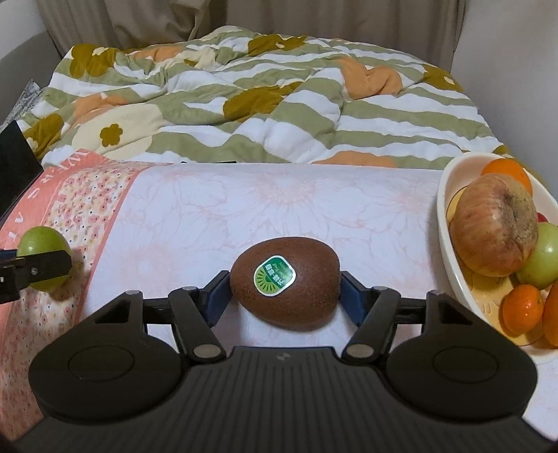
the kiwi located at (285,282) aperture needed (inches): 2.1
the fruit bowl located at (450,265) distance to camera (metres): 0.133
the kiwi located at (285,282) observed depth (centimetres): 11.8
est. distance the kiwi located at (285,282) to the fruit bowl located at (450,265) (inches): 4.0
